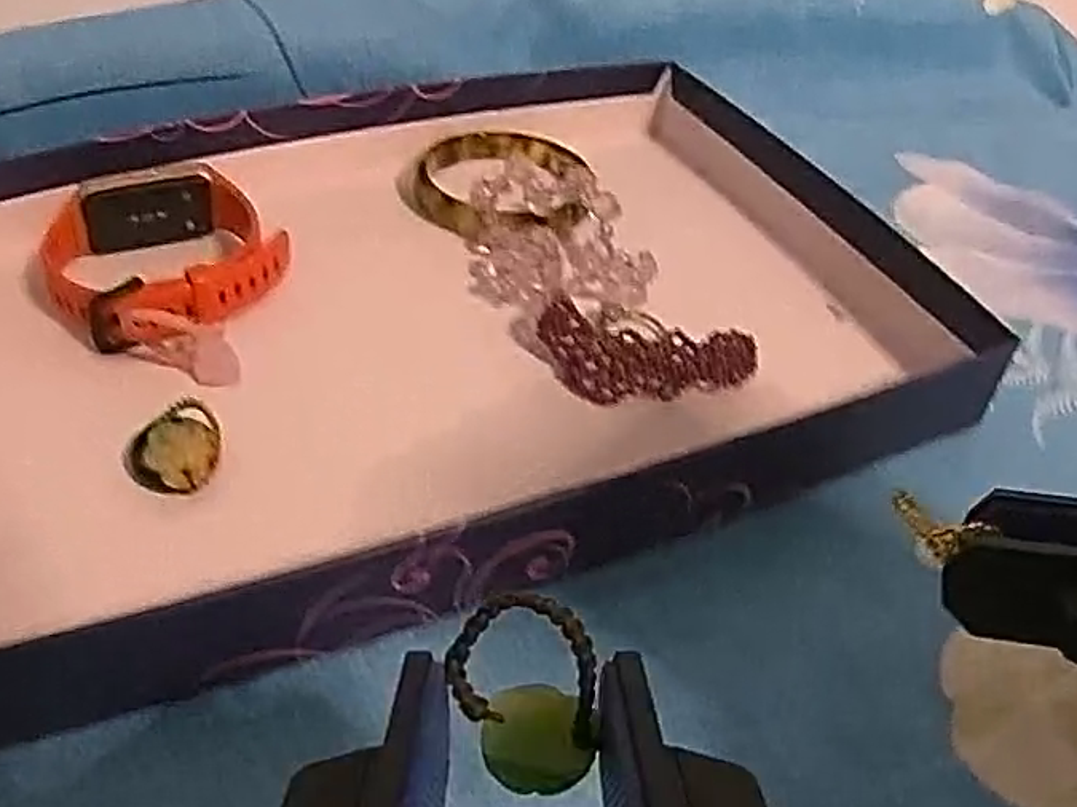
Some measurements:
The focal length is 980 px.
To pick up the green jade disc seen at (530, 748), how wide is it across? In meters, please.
0.012 meters
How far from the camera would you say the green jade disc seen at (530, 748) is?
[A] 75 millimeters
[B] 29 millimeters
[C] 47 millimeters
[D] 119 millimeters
[D] 119 millimeters
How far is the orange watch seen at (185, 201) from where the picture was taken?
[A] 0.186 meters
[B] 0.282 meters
[B] 0.282 meters
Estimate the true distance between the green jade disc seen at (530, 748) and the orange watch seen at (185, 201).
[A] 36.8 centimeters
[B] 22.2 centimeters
[B] 22.2 centimeters
